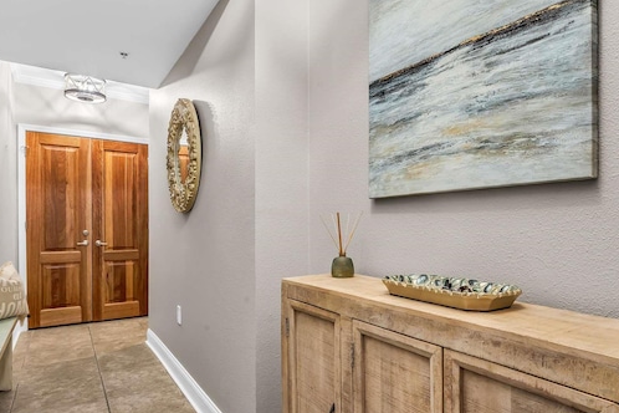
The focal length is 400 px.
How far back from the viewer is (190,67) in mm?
2880

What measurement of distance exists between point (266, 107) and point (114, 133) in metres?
3.75

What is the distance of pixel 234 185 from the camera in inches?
83.6

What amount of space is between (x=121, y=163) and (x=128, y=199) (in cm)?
45

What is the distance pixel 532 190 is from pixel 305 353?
3.00 feet

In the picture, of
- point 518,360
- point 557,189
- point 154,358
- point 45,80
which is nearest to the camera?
point 518,360

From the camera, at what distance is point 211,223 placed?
243 cm

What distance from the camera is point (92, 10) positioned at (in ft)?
8.23

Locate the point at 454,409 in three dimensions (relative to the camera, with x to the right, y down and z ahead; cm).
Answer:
(32, 45, 88)

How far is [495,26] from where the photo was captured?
111 centimetres

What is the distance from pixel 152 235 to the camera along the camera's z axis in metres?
3.80

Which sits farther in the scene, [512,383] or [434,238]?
[434,238]

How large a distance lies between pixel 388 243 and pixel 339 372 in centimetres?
54

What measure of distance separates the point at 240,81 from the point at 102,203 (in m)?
3.55

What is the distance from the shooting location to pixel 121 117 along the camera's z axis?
16.4 feet

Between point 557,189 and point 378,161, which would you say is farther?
point 378,161

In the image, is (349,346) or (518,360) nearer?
(518,360)

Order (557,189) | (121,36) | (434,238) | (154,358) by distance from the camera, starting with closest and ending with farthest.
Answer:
(557,189) < (434,238) < (121,36) < (154,358)

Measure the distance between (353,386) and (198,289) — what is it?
1.72 metres

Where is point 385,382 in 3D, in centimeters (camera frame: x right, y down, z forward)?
(21, 47, 108)

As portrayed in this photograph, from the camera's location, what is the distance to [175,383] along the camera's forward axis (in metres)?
2.96

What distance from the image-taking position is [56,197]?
4.62 meters

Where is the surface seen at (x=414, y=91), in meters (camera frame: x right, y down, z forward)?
(0.37, -0.41, 1.38)
